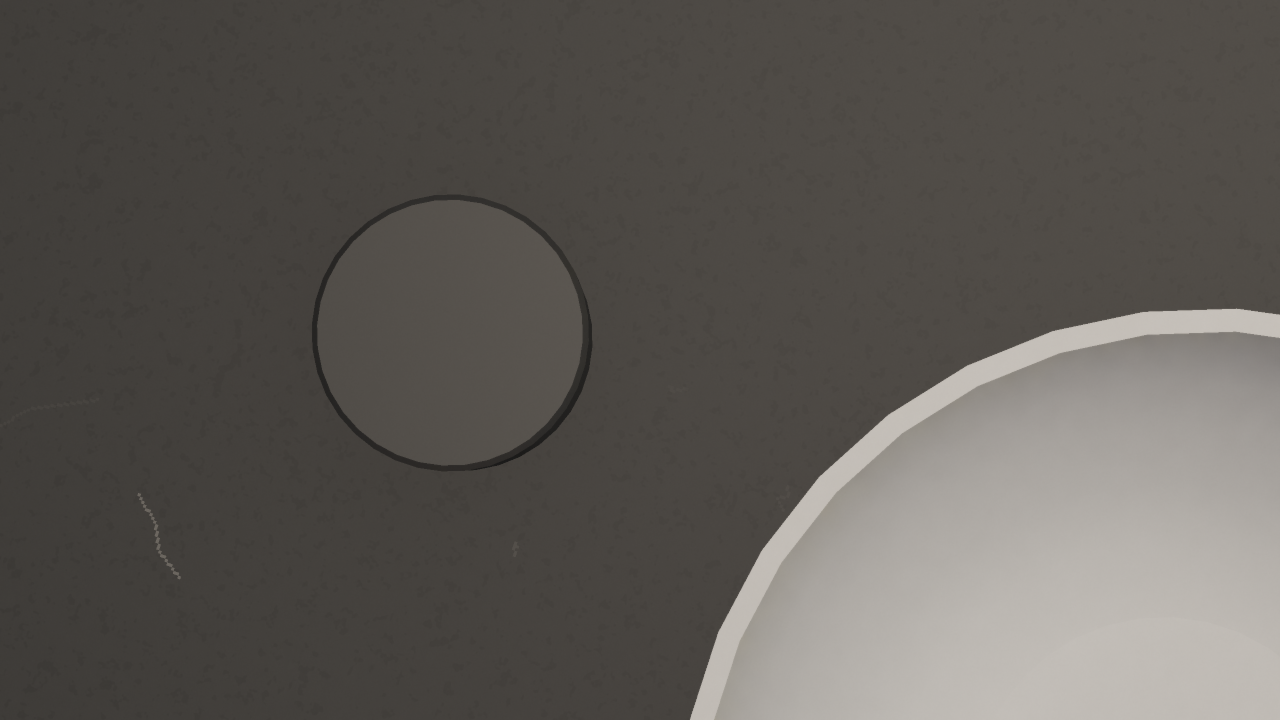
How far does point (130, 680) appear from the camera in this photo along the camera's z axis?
1.662 feet

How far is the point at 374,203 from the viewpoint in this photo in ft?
1.668

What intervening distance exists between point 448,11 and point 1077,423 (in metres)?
0.109

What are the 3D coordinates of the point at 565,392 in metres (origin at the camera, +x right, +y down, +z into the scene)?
(-0.010, 0.004, 0.480)

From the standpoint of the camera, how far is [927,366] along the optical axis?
50.7 cm

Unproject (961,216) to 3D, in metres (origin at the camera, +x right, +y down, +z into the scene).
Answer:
(0.046, -0.021, 0.508)

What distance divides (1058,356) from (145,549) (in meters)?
0.136

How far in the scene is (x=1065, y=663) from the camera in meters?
0.502

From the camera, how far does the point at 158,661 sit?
0.507m

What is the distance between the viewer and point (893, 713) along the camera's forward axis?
19.62 inches

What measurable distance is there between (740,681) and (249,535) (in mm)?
81

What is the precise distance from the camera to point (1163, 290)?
0.507 meters

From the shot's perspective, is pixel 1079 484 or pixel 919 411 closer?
pixel 919 411

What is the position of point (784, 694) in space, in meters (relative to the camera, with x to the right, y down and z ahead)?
(0.020, 0.046, 0.483)

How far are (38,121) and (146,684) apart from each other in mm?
83

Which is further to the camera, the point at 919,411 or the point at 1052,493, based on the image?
the point at 1052,493

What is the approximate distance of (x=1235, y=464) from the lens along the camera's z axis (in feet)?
1.614

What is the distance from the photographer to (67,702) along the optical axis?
50.7 centimetres

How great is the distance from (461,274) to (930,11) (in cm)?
8.2

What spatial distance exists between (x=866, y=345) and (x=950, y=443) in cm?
3.4
